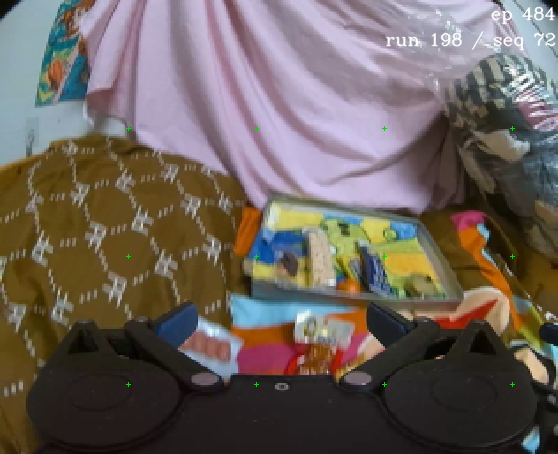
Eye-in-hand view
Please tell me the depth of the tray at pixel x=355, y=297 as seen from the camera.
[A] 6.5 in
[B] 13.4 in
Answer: B
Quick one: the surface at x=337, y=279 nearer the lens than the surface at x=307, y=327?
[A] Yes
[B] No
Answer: B
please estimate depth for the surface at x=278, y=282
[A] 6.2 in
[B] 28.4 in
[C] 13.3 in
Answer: C
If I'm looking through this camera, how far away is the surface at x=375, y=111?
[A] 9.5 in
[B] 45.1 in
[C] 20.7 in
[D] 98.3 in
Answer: C
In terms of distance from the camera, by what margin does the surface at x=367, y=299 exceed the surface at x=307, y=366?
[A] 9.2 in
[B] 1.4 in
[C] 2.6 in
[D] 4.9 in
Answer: C
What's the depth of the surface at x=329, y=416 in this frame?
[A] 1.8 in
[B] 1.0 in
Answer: A
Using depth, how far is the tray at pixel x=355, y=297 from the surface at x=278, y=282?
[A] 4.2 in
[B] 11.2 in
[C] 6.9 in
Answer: A
